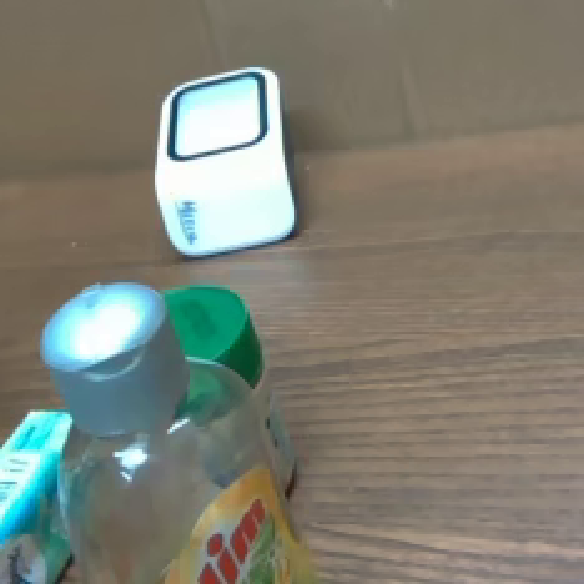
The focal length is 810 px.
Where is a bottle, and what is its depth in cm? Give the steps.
Location: (200, 577)
Endpoints: (65, 521), (269, 448)
Size in the image = sqrt((269 - 65)^2 + (521 - 448)^2) = 217 px
Physical size ≈ 5.4 cm
Distance from the camera = focal length * physical size / size in the image = 810 * 5.4 / 217 = 20.2 cm
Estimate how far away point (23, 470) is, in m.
0.324
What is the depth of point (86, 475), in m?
0.193
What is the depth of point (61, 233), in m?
0.655
